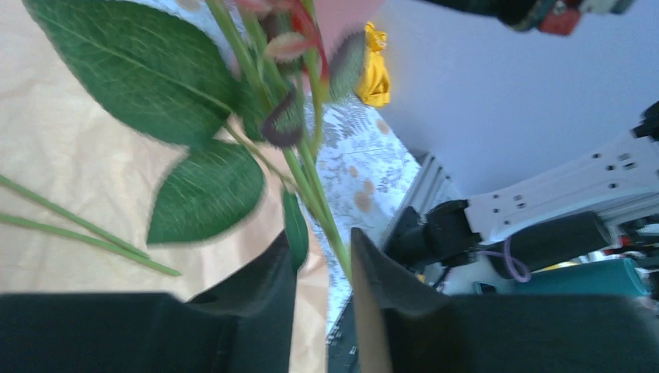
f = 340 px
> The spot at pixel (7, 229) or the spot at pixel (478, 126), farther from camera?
the spot at pixel (478, 126)
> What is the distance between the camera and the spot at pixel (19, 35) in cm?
32.1 centimeters
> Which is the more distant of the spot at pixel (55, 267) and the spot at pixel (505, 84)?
the spot at pixel (505, 84)
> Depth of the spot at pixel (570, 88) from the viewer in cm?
60.4 centimeters
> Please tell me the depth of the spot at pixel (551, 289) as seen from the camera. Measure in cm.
64.4 centimeters
